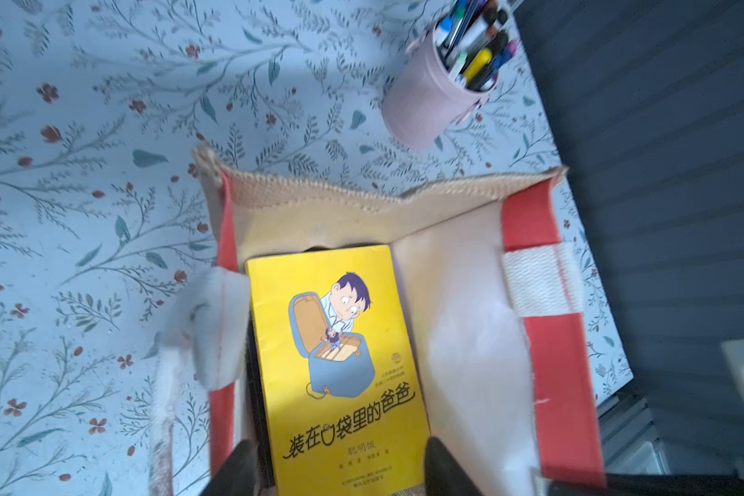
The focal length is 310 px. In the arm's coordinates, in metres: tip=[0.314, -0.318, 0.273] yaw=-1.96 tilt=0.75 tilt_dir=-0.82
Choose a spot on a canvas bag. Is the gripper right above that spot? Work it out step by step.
Canvas bag: pixel (481, 253)
Where the gripper would land: (263, 388)
Offset right in the picture ≈ 0.128 m
Offset up in the picture ≈ 0.087 m
Picture right, in the arm's axes = (cos(yaw), sin(yaw)) = (cos(-1.96), sin(-1.96)) = (-0.379, -0.925)
Picture up, in the arm's axes = (-sin(yaw), cos(yaw)) = (0.925, -0.379)
Move = offset right × picture right + offset up × picture up = 0.128 × (-0.379, -0.925) + 0.087 × (0.925, -0.379) = (0.032, -0.151) m
New position = tip + move = (0.314, -0.318) + (0.032, -0.151) = (0.346, -0.469) m
Length of the move = √(0.032² + (-0.151)²) = 0.154 m
Lined up (within 0.02 m)? 0.154 ≥ 0.02, so no
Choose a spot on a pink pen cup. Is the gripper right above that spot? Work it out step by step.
Pink pen cup: pixel (428, 103)
Where the gripper would land: (263, 388)
Offset right in the picture ≈ 0.180 m
Offset up in the picture ≈ 0.290 m
Picture right, in the arm's axes = (cos(yaw), sin(yaw)) = (cos(-1.96), sin(-1.96)) = (-0.379, -0.925)
Picture up, in the arm's axes = (-sin(yaw), cos(yaw)) = (0.925, -0.379)
Move = offset right × picture right + offset up × picture up = 0.180 × (-0.379, -0.925) + 0.290 × (0.925, -0.379) = (0.200, -0.276) m
New position = tip + move = (0.314, -0.318) + (0.200, -0.276) = (0.514, -0.594) m
Length of the move = √(0.200² + (-0.276)²) = 0.341 m
Lined up (within 0.02 m)? 0.341 ≥ 0.02, so no
